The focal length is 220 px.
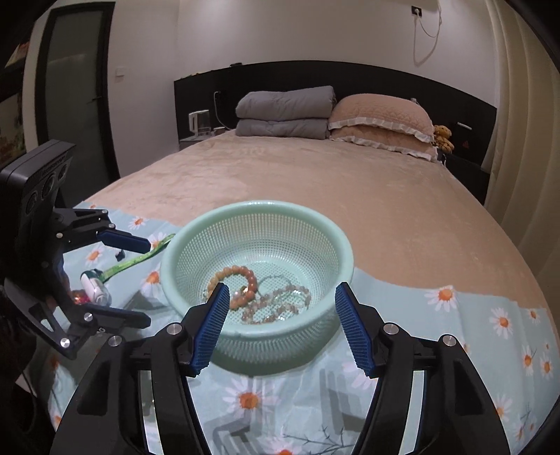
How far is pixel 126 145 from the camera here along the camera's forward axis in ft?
4.82

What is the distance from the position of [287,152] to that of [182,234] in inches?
27.42

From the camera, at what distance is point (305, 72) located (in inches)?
51.23

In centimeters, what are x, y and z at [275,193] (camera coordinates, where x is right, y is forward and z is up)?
(-0.6, 50.3, 9.3)

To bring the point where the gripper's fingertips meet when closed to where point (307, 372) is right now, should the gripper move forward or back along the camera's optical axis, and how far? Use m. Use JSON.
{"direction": "forward", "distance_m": 0.052}

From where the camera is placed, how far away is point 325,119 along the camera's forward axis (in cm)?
115.6

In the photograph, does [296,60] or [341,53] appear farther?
[296,60]

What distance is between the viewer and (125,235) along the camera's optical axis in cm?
17.5

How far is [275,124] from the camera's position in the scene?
1224mm

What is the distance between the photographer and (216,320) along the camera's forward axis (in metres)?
0.10

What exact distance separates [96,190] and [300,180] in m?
1.76

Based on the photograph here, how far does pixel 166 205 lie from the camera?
462mm

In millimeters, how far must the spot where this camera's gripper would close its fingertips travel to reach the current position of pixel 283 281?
155

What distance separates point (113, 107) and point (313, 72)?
167.1 cm

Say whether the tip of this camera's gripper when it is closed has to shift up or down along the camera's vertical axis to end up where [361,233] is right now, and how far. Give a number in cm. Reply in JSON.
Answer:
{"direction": "up", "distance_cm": 3.5}

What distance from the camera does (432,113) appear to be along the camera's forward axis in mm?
1098

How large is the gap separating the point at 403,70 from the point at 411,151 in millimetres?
762

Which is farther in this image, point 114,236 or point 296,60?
point 296,60

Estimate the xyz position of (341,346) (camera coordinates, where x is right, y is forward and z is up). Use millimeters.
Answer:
(66, 197, -119)

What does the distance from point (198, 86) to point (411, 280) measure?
2.26 m

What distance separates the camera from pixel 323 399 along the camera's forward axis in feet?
0.52

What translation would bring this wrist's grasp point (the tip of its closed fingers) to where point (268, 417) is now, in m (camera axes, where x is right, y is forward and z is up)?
(-0.010, 0.015, -0.133)

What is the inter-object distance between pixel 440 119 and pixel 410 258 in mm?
1530

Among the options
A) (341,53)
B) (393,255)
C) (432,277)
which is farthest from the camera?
(341,53)

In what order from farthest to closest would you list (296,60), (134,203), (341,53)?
(296,60), (341,53), (134,203)

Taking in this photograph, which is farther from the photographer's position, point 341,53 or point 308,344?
point 341,53

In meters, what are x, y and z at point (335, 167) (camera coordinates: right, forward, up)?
(0.195, 0.700, 0.224)
